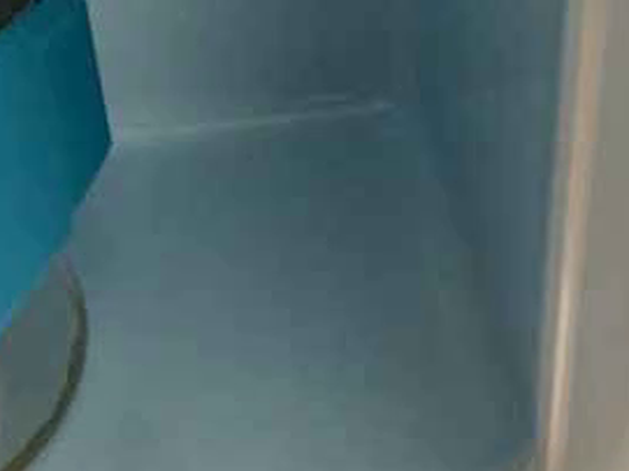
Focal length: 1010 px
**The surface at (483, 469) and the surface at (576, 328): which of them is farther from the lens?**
surface at (483, 469)

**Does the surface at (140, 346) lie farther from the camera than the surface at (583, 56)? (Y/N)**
Y

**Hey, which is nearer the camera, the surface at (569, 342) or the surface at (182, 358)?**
surface at (569, 342)

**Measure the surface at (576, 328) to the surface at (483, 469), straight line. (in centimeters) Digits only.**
5.0

